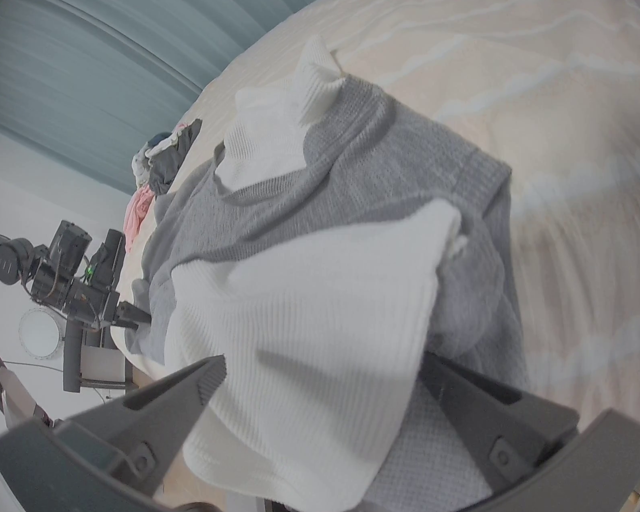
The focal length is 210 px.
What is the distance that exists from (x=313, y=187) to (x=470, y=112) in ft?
0.39

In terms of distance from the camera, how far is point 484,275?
6.4 centimetres

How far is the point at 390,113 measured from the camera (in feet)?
0.41

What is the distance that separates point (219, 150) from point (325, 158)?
18.1 cm

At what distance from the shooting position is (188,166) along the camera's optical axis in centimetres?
42.2

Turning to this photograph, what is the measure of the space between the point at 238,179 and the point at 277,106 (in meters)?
0.09

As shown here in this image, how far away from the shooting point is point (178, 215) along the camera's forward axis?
311mm

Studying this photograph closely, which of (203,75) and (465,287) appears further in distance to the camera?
(203,75)

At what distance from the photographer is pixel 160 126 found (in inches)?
50.42

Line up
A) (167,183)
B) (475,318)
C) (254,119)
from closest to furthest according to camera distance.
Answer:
(475,318) → (254,119) → (167,183)

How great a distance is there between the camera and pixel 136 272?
0.47 meters

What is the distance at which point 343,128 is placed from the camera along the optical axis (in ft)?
0.45

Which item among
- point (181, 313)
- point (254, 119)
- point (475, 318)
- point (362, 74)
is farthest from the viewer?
point (254, 119)

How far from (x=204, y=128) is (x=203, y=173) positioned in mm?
347

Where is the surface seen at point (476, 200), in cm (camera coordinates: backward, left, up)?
(-7.6, -6.8, 2.4)

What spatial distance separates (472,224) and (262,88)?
27.8 centimetres

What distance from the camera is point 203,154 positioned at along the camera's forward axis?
368 mm

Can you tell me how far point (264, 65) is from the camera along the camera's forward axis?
38.7 cm

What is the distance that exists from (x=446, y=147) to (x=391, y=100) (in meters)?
0.08

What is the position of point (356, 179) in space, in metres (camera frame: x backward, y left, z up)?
(-0.131, -0.024, 0.050)

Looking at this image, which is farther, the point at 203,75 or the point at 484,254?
the point at 203,75

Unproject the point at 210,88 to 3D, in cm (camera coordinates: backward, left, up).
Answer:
(-84.9, 58.9, 89.8)

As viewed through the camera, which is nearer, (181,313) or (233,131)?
(181,313)
